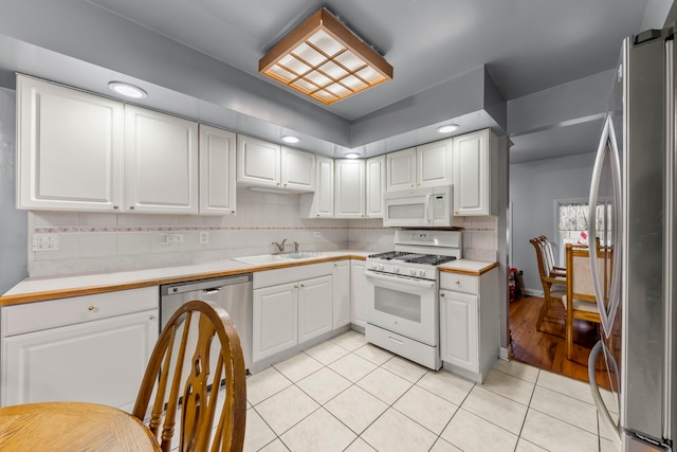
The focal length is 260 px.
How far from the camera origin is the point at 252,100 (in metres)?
2.08

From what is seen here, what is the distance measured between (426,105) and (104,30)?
227cm

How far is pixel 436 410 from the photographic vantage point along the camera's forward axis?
1755mm

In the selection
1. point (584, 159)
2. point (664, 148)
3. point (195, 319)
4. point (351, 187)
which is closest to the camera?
point (664, 148)

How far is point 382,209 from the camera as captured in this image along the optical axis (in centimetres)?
309

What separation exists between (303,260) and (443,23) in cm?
208

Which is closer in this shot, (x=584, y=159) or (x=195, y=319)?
(x=195, y=319)

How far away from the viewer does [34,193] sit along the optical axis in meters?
1.49

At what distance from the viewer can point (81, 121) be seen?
1.64 meters

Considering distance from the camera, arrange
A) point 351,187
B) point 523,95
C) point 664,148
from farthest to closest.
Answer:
1. point 351,187
2. point 523,95
3. point 664,148

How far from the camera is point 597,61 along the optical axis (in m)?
1.97

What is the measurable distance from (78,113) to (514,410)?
3476mm

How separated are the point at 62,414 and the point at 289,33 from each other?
6.74 feet

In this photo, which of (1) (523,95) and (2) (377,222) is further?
(2) (377,222)

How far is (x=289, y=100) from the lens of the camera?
2.34 meters

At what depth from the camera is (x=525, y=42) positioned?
1.78m

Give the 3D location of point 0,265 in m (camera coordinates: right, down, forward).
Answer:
(-2.06, 0.24, 1.57)

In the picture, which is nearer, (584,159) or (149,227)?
(149,227)

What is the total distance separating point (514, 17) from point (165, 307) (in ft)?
9.40

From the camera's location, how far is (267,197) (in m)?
2.94

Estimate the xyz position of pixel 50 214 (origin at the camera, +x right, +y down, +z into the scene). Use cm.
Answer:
(-194, -8, 173)

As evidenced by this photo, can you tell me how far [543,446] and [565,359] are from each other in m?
1.30

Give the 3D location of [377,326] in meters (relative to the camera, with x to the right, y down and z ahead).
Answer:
(0.39, 1.01, 2.57)
